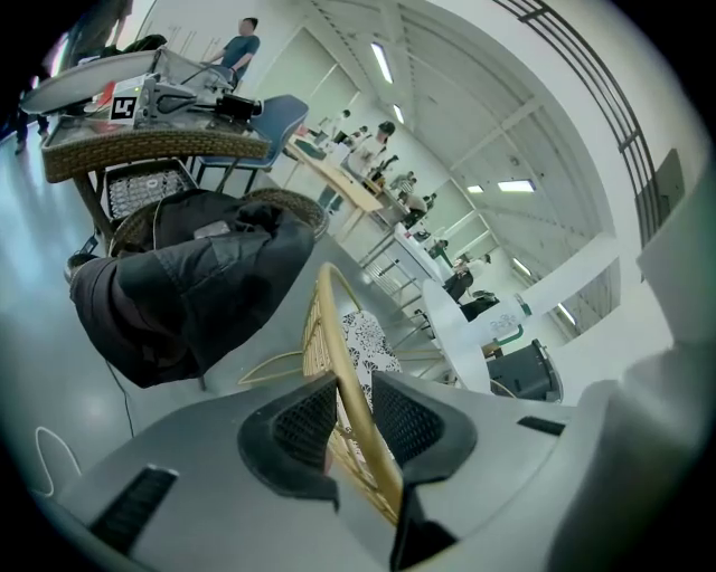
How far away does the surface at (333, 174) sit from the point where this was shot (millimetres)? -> 1475 millimetres.
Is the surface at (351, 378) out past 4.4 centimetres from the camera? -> Yes.
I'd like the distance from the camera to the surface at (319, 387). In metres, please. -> 0.079 metres.
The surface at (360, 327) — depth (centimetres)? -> 45.2 centimetres.
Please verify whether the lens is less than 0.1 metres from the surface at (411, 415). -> Yes.
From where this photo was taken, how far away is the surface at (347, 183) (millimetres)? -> 1556 millimetres.
